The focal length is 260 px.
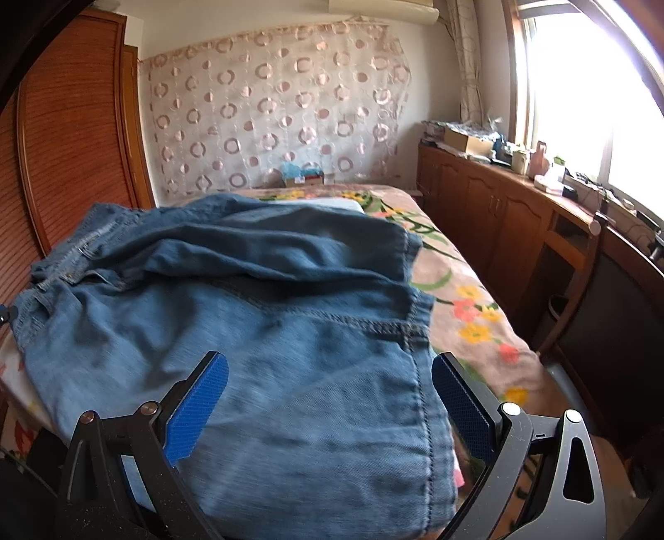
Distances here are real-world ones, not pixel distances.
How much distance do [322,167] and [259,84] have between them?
0.88 metres

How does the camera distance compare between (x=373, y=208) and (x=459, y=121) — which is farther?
(x=459, y=121)

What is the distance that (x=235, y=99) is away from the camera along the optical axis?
160.3 centimetres

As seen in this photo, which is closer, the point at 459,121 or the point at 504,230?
the point at 504,230

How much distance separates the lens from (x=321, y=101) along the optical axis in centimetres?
167.7

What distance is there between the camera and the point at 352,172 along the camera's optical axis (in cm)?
198.9

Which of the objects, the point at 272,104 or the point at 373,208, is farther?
the point at 272,104

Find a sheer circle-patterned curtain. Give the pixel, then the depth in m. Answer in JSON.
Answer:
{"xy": [270, 108], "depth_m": 1.685}

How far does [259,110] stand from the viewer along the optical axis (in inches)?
66.31

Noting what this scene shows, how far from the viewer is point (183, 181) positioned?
1950 mm

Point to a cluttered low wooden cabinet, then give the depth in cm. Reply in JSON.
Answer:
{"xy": [490, 195], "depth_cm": 117.5}

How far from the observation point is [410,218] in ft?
3.24

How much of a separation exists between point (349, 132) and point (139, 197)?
5.181ft

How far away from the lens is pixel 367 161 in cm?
194.2

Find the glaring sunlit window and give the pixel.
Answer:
(581,83)

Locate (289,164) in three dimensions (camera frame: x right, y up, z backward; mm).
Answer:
(-301, 1001, -1948)

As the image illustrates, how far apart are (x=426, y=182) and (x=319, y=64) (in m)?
1.29

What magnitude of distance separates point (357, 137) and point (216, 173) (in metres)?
1.19

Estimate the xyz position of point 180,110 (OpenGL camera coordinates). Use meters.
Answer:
(-1.226, 1.497, -1.582)

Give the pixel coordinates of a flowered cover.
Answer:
(469, 290)

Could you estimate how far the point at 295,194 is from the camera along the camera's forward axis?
129.4cm
